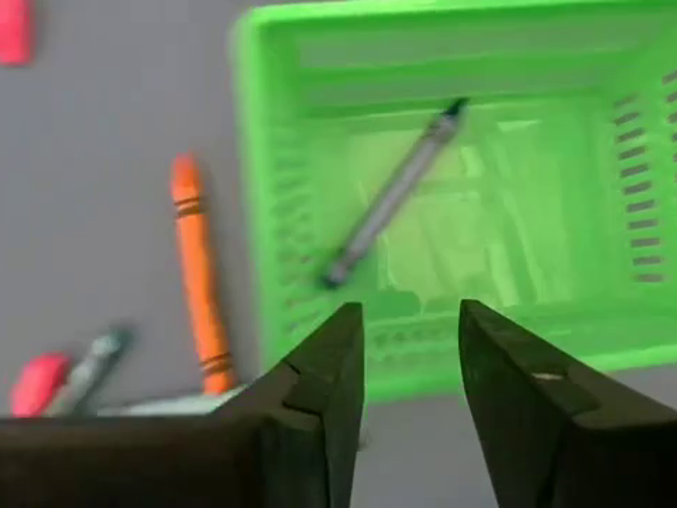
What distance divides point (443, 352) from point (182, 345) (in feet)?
0.331

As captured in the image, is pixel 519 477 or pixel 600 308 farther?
pixel 600 308

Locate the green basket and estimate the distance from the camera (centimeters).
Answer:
(523, 226), 18.3 centimeters

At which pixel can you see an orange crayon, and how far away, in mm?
(200, 273), 178 mm

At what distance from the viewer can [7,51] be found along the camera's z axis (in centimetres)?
18.3

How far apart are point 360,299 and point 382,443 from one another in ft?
0.188

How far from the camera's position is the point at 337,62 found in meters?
0.158

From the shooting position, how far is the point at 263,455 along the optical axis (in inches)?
1.42

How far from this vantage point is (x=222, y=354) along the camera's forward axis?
0.177 m

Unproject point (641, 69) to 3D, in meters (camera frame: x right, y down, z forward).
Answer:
(0.122, -0.074, 0.175)

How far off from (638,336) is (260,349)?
13.3cm

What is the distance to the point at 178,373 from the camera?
7.13 inches

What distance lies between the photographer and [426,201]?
18.3cm

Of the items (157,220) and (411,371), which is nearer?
(411,371)

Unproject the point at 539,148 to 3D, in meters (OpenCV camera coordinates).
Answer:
(0.083, -0.044, 0.185)

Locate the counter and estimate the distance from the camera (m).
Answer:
(88, 184), 0.185 m

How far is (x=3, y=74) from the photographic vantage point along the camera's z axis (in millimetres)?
188

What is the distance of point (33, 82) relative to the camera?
188mm

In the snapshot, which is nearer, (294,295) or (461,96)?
(294,295)

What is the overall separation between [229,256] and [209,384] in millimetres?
49
